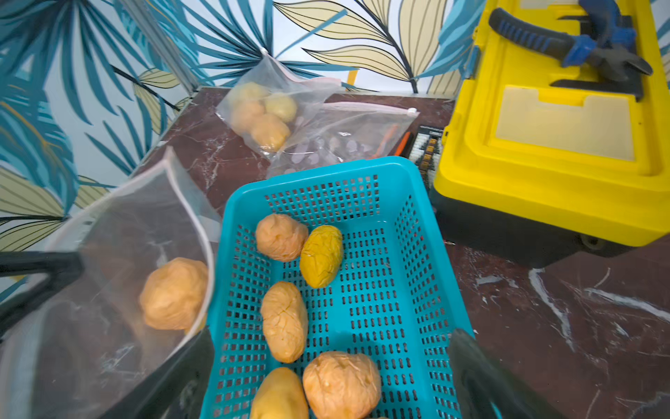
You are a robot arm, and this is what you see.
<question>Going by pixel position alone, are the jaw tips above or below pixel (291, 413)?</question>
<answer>above</answer>
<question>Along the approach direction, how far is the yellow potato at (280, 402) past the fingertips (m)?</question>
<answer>about 0.070 m</answer>
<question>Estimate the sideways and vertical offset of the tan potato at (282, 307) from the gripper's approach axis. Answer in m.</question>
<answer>left 0.060 m and down 0.150 m</answer>
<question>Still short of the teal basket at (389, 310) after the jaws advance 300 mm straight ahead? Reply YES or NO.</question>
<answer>NO</answer>
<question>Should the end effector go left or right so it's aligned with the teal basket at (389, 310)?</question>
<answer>right</answer>
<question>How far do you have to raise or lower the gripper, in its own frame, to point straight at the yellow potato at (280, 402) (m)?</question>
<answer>down 0.190 m</answer>
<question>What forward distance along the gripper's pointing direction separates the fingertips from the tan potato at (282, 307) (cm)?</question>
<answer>about 14.8 cm</answer>
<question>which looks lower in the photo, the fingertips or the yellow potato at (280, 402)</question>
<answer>the yellow potato at (280, 402)</answer>
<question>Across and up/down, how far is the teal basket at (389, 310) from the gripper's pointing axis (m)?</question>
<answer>right 0.083 m and down 0.180 m</answer>
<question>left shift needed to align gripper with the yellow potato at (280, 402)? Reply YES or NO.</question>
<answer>YES</answer>
